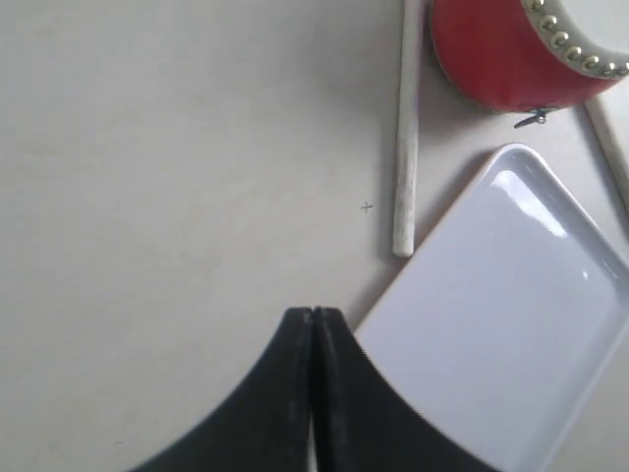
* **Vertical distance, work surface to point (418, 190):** 0.00 m
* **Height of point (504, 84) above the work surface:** 0.06 m
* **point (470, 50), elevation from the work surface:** 0.05 m
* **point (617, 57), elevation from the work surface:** 0.11 m
